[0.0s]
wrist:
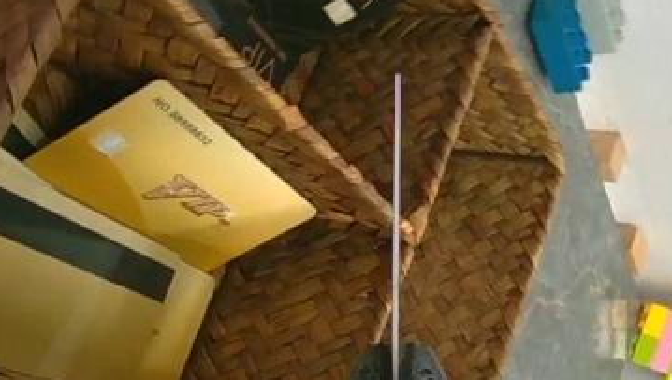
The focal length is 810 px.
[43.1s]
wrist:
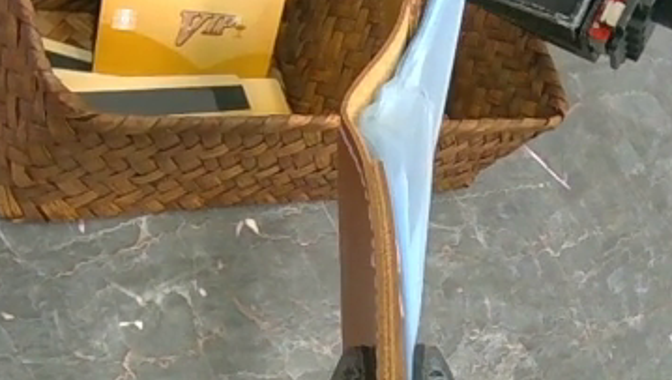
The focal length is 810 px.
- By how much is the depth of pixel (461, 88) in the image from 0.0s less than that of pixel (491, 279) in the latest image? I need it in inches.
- 5.3 in
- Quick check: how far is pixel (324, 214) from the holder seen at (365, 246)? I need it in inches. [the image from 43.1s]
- approximately 10.6 in
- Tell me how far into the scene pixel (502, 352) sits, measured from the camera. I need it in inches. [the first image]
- approximately 14.1 in
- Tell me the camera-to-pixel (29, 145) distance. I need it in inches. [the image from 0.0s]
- approximately 9.8 in
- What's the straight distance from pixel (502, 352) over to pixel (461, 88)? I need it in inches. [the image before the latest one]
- approximately 5.0 in
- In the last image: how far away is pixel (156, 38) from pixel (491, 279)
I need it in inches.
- approximately 8.4 in
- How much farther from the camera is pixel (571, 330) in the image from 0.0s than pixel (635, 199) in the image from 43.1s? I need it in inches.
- 3.7 in
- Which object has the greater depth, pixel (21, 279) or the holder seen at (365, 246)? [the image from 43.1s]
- pixel (21, 279)
